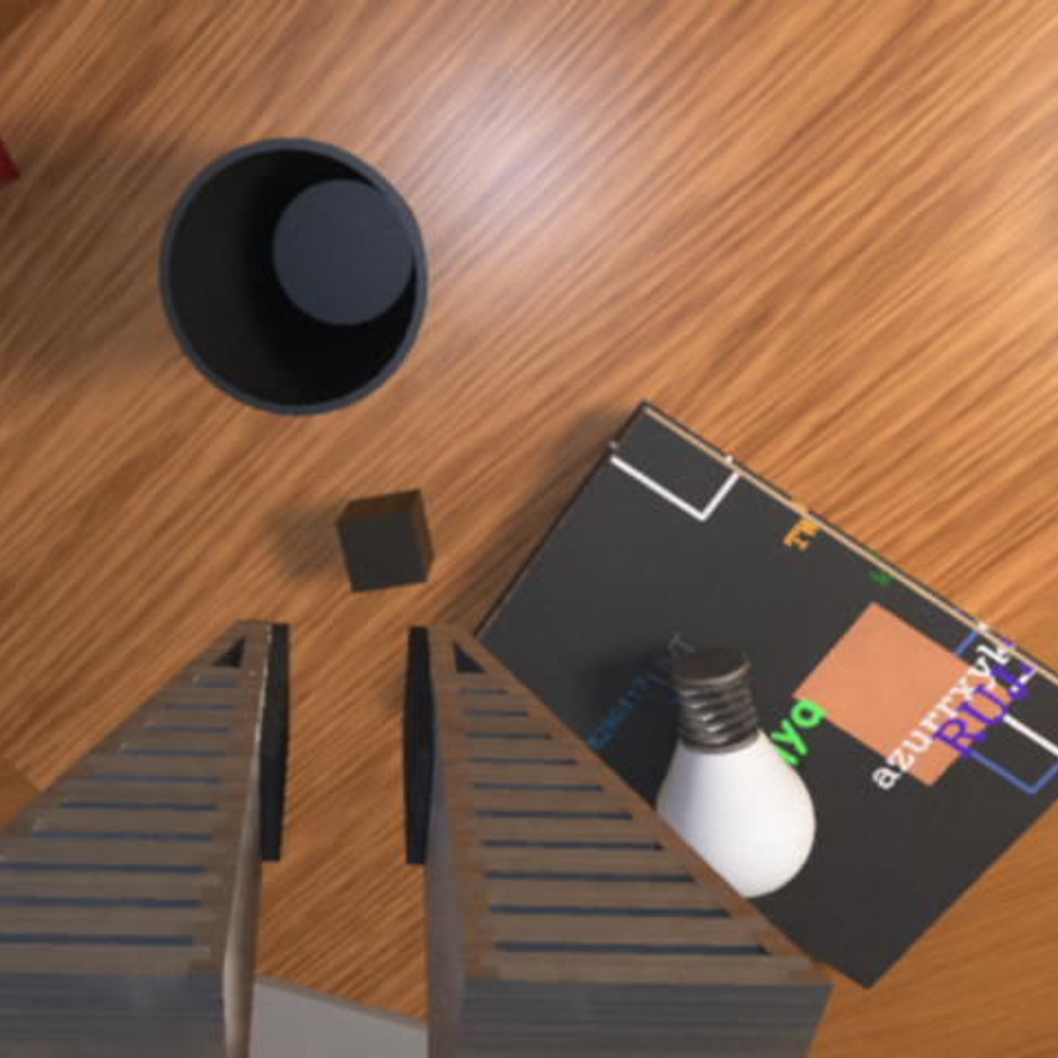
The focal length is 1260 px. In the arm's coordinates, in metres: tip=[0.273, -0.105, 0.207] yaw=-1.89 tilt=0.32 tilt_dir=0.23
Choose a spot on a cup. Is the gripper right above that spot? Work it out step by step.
Cup: at (294, 276)
Going straight down, the gripper lands at: (503, 311)
Offset right in the picture ~ -0.072 m
Offset up in the picture ~ 0.008 m
Picture right, in the arm's axes = (cos(yaw), sin(yaw)) = (cos(-1.89), sin(-1.89)) = (-0.314, -0.949)
Picture up, in the arm's axes = (-sin(yaw), cos(yaw)) = (0.949, -0.314)
Move = offset right * picture right + offset up * picture up = -0.072 * (-0.314, -0.949) + 0.008 * (0.949, -0.314) = (0.030, 0.066) m
Goal = tip + move = (0.273, -0.105) + (0.030, 0.066) = (0.303, -0.039) m
Distance to move = sqrt(0.030**2 + 0.066**2) = 0.072 m
Lined up (within 0.02 m)? 0.072 >= 0.02, so no
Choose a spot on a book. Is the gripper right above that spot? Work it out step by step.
Book: at (834, 677)
Going straight down, the gripper lands at: (503, 311)
Offset right in the picture ~ 0.121 m
Offset up in the picture ~ -0.113 m
Picture right, in the arm's axes = (cos(yaw), sin(yaw)) = (cos(-1.89), sin(-1.89)) = (-0.314, -0.949)
Picture up, in the arm's axes = (-sin(yaw), cos(yaw)) = (0.949, -0.314)
Move = offset right * picture right + offset up * picture up = 0.121 * (-0.314, -0.949) + (-0.113) * (0.949, -0.314) = (-0.145, -0.079) m
Goal = tip + move = (0.273, -0.105) + (-0.145, -0.079) = (0.128, -0.184) m
Distance to move = sqrt((-0.145)**2 + (-0.079)**2) = 0.165 m
Lined up (within 0.02 m)? 0.165 >= 0.02, so no
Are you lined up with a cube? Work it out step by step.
Cube: at (386, 541)
Going straight down, the gripper lands at: (503, 311)
Offset right in the picture ~ -0.034 m
Offset up in the picture ~ -0.076 m
Picture right, in the arm's axes = (cos(yaw), sin(yaw)) = (cos(-1.89), sin(-1.89)) = (-0.314, -0.949)
Picture up, in the arm's axes = (-sin(yaw), cos(yaw)) = (0.949, -0.314)
Move = offset right * picture right + offset up * picture up = -0.034 * (-0.314, -0.949) + (-0.076) * (0.949, -0.314) = (-0.061, 0.056) m
Goal = tip + move = (0.273, -0.105) + (-0.061, 0.056) = (0.212, -0.049) m
Distance to move = sqrt((-0.061)**2 + 0.056**2) = 0.083 m
Lined up (within 0.02 m)? 0.083 >= 0.02, so no
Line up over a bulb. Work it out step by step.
Bulb: at (732, 779)
Going straight down, the gripper lands at: (503, 311)
Offset right in the picture ~ 0.085 m
Offset up in the picture ~ -0.133 m
Picture right, in the arm's axes = (cos(yaw), sin(yaw)) = (cos(-1.89), sin(-1.89)) = (-0.314, -0.949)
Picture up, in the arm's axes = (-sin(yaw), cos(yaw)) = (0.949, -0.314)
Move = offset right * picture right + offset up * picture up = 0.085 * (-0.314, -0.949) + (-0.133) * (0.949, -0.314) = (-0.153, -0.039) m
Goal = tip + move = (0.273, -0.105) + (-0.153, -0.039) = (0.120, -0.144) m
Distance to move = sqrt((-0.153)**2 + (-0.039)**2) = 0.158 m
Lined up before moving (within 0.02 m)? 0.158 >= 0.02, so no
